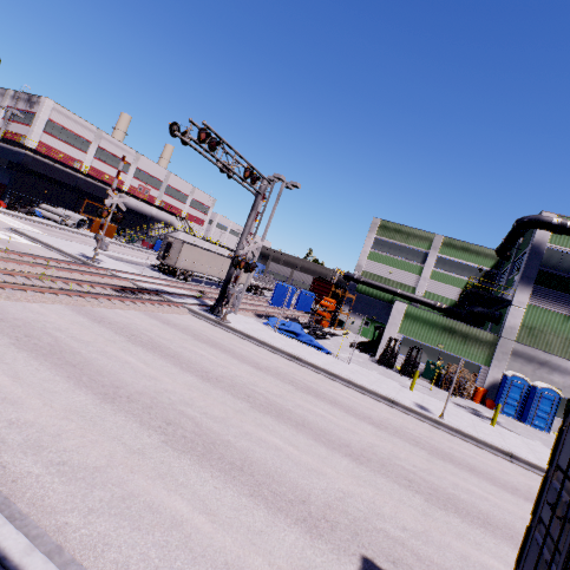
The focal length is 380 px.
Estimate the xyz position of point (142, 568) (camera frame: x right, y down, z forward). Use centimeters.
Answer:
(-168, 334, 474)

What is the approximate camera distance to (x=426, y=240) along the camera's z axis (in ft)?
151

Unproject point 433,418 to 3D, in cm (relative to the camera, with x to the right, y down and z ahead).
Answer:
(657, 582, 1675)

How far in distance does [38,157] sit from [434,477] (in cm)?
5934

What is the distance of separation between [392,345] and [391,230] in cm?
2134

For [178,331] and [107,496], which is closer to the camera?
[107,496]

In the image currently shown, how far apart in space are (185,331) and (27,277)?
6.73 metres

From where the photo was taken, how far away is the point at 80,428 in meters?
7.08

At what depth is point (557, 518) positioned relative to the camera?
395 centimetres

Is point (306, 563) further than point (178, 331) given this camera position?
No

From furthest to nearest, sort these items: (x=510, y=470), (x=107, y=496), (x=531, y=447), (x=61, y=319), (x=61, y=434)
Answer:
(x=531, y=447), (x=510, y=470), (x=61, y=319), (x=61, y=434), (x=107, y=496)

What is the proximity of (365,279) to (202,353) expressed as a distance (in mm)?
34939

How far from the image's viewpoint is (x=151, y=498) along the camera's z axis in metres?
5.96

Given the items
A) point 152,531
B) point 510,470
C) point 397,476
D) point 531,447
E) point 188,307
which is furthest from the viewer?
point 188,307

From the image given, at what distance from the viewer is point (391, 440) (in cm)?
1256

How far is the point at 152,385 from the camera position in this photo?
10116mm

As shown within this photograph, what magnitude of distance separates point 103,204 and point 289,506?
63141 mm

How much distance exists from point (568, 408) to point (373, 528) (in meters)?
4.46

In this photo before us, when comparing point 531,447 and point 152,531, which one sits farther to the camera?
point 531,447

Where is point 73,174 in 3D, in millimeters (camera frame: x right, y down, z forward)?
(-31091, -16538, 55995)

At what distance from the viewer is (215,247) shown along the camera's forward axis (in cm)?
7927

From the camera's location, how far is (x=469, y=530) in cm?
847

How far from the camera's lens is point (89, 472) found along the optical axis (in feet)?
19.8
